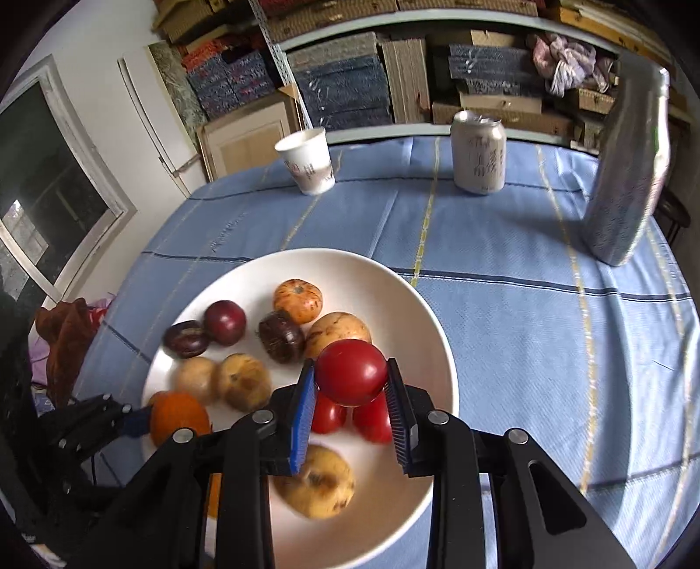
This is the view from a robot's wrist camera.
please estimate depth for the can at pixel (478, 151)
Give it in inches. 9.2 inches
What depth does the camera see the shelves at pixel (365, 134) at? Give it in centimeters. 106.3 centimeters
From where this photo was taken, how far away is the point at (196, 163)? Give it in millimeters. 1218 millimeters
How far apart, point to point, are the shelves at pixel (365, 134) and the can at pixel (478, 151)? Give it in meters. 1.020 meters
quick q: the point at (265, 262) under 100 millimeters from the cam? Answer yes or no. no
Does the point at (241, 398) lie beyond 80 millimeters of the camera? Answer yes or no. yes
